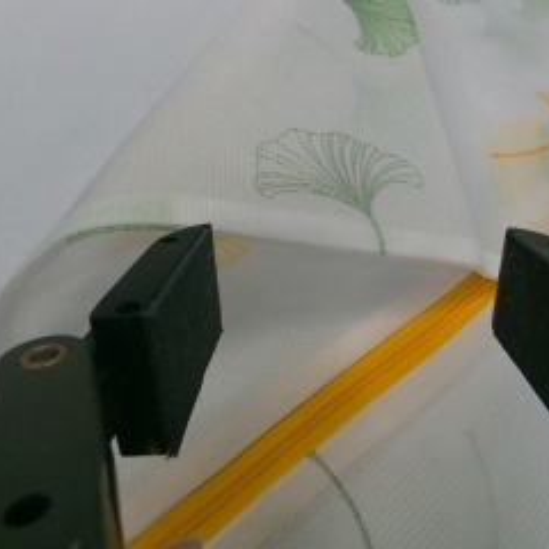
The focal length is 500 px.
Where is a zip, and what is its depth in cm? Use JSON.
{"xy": [197, 518], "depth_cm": 12.3}
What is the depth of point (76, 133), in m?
0.200
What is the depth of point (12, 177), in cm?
18.6
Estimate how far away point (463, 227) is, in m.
0.153
